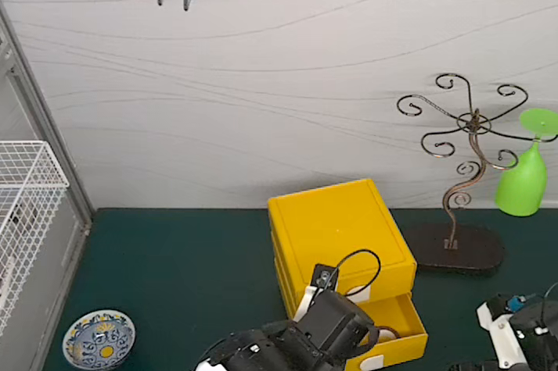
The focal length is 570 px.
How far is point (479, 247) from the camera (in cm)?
115.7
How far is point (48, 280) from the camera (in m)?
1.169
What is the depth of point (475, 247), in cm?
116.1
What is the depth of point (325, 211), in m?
0.938
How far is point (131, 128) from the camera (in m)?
1.115
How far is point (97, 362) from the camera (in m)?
0.994
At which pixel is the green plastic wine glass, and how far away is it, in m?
(521, 179), 0.966 m
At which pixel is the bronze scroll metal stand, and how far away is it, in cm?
(448, 244), 115.4 cm
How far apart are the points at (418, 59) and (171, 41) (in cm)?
42.7
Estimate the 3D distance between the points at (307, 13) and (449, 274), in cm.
55.3
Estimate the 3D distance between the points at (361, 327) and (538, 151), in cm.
53.6
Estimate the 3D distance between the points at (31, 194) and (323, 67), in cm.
52.6
